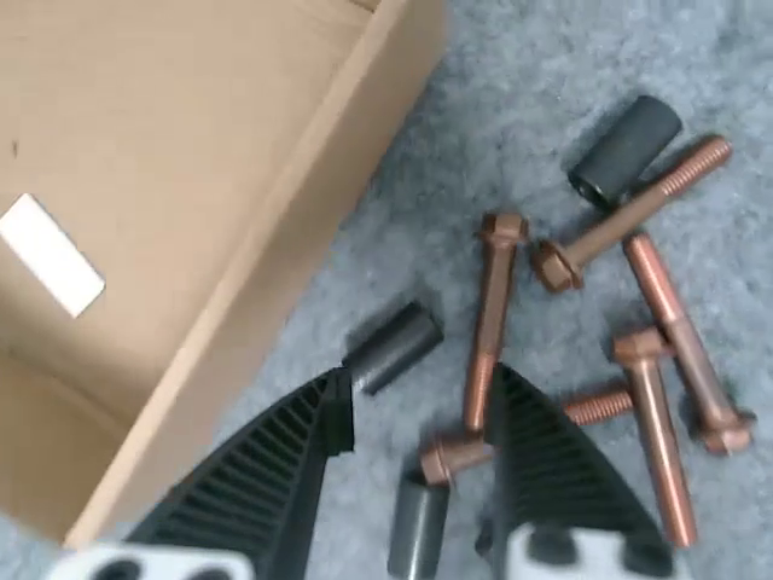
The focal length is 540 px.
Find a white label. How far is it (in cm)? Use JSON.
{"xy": [51, 253], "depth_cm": 21.7}
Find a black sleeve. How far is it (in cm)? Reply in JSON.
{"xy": [393, 348], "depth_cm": 18.7}
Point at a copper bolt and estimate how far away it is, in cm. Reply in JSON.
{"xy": [489, 322], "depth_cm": 18.9}
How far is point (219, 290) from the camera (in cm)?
14.2
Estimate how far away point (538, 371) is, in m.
0.196
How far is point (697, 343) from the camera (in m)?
0.181
